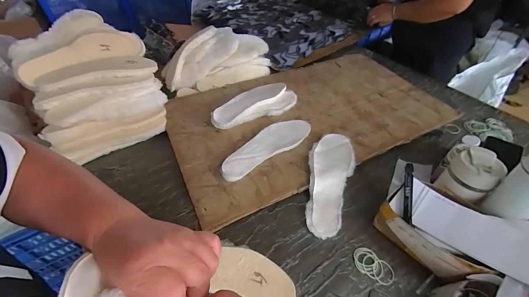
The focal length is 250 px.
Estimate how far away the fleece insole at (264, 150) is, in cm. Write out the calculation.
Edges: (221, 173), (308, 122)
Real span: about 27.2 cm
Span in pixels = sqrt((308 - 221)^2 + (173 - 122)^2) = 101 px
Distance from the camera = focal length * real span / span in pixels = 250 * 27.2 / 101 = 67.3 cm
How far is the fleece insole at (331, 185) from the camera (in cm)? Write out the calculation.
Edges: (333, 134), (327, 238)
Real span: about 25.6 cm
Span in pixels = sqrt((333 - 327)^2 + (238 - 134)^2) = 104 px
Distance from the camera = focal length * real span / span in pixels = 250 * 25.6 / 104 = 61.5 cm
